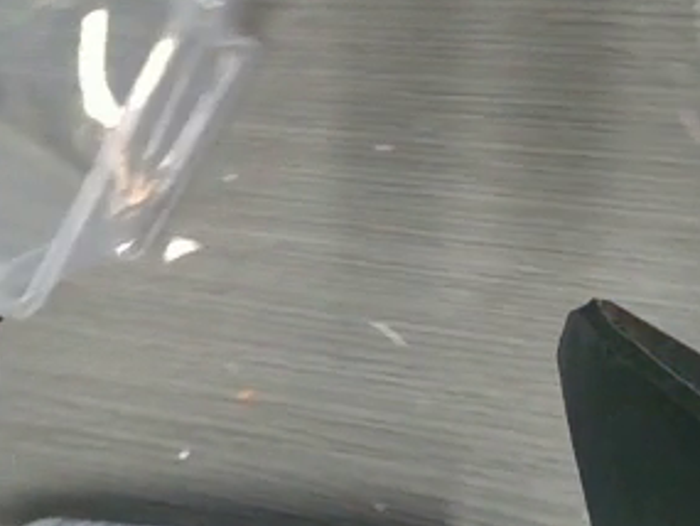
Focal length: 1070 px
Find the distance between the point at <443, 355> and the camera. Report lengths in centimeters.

28.9 centimeters.

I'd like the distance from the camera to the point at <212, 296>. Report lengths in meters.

0.306 meters.

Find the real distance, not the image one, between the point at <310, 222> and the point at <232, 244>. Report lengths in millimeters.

25 millimeters.

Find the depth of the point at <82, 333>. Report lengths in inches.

12.6 inches.

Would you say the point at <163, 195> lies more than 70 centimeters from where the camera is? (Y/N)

N.

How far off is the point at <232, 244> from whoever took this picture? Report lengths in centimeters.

30.0 centimeters.

